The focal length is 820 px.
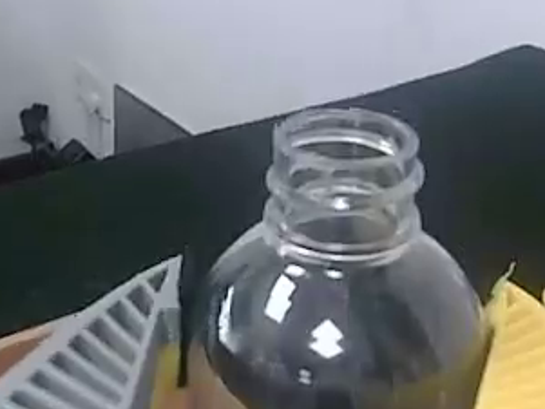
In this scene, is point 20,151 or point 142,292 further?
point 20,151

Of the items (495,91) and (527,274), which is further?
(495,91)

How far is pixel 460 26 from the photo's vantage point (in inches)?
30.00

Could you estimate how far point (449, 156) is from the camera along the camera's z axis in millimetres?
539

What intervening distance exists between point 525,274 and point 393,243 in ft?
1.124

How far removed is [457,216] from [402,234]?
37.9 cm

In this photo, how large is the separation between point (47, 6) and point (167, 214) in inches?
43.75

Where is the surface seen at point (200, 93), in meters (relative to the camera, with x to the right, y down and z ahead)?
(-0.103, -0.157, 1.153)

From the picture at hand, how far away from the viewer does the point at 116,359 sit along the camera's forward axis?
4.15 inches

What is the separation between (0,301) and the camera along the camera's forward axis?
40.0cm

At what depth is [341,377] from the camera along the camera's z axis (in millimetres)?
107

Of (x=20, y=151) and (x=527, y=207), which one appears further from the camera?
(x=20, y=151)

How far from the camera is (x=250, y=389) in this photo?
11.0 cm

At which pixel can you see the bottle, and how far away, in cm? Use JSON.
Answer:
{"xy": [341, 324], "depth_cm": 10.7}

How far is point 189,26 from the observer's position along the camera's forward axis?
112.8cm

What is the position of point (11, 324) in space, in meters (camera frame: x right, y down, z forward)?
(-0.119, 0.055, 0.386)

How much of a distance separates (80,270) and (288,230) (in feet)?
1.079

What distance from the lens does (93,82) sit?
55.59 inches
